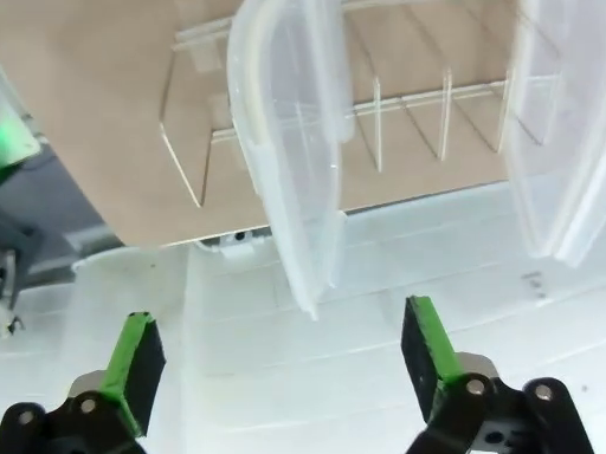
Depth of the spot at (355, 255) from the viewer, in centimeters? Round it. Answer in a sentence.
The spot at (355, 255) is at a depth of 156 centimeters.
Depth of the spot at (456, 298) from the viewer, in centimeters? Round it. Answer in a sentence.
The spot at (456, 298) is at a depth of 137 centimeters.
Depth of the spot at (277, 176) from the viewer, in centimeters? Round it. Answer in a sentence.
The spot at (277, 176) is at a depth of 16 centimeters.
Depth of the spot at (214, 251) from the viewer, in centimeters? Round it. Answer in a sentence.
The spot at (214, 251) is at a depth of 169 centimeters.
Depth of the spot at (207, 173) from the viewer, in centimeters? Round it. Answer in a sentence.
The spot at (207, 173) is at a depth of 36 centimeters.
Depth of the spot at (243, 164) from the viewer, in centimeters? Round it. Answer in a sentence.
The spot at (243, 164) is at a depth of 36 centimeters.
